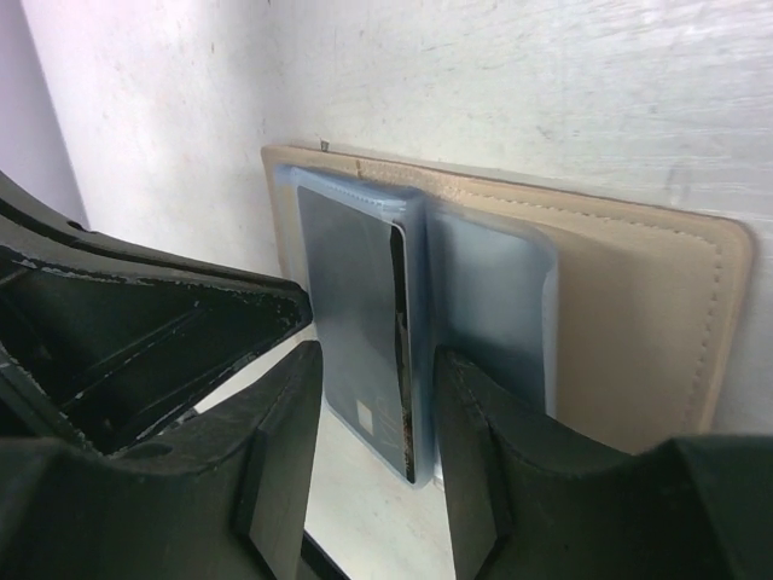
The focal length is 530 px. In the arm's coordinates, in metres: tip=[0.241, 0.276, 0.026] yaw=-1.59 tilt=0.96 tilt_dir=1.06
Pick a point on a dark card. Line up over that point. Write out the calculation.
Dark card: pixel (356, 302)
Going straight down, the gripper lands at: (393, 345)
Error right in the image ≈ -0.018 m
Error up in the image ≈ 0.006 m
Image right, in the arm's axes = (cos(yaw), sin(yaw)) = (cos(-1.59), sin(-1.59)) = (-0.019, -1.000)
Image up, in the arm's axes = (-sin(yaw), cos(yaw)) = (1.000, -0.019)
Move = error right * image right + error up * image up = -0.018 * (-0.019, -1.000) + 0.006 * (1.000, -0.019) = (0.006, 0.018) m
New position = tip + move = (0.241, 0.276) + (0.006, 0.018) = (0.247, 0.294) m
Length of the move = sqrt(0.006^2 + 0.018^2) = 0.019 m
Lined up already (within 0.02 m)? 0.019 < 0.02, so yes
